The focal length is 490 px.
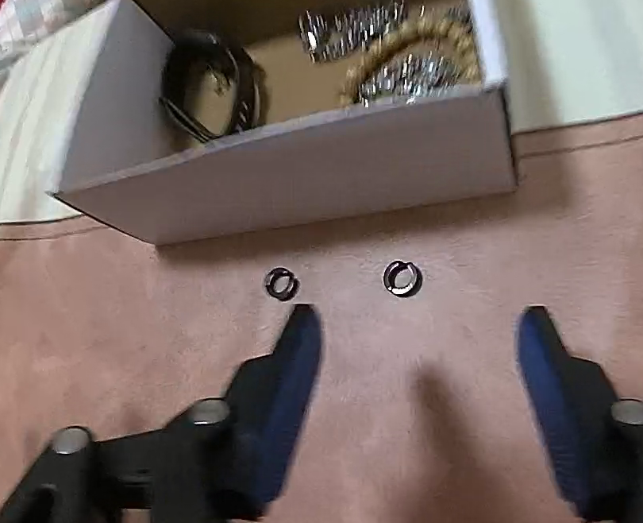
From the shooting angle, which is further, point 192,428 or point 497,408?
point 497,408

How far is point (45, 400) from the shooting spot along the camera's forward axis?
257 mm

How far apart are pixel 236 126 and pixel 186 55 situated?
0.070m

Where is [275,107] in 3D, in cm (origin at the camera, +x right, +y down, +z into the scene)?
(-2.5, -7.6, 23.7)

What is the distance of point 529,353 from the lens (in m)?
0.104

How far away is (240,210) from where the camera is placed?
0.642 ft

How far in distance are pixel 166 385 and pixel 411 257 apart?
13.0cm

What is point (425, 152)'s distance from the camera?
0.149 meters

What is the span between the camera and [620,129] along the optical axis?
0.535 ft

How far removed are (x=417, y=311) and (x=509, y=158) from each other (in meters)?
0.066

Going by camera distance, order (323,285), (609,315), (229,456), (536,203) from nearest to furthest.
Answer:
(229,456)
(609,315)
(536,203)
(323,285)

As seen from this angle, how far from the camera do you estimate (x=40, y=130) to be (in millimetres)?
342

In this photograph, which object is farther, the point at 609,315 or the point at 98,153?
the point at 98,153

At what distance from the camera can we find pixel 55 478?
0.069 m

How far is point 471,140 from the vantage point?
0.140m

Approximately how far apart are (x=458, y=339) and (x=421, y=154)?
69mm

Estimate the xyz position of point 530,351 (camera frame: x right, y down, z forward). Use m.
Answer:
(0.047, 0.022, 0.104)
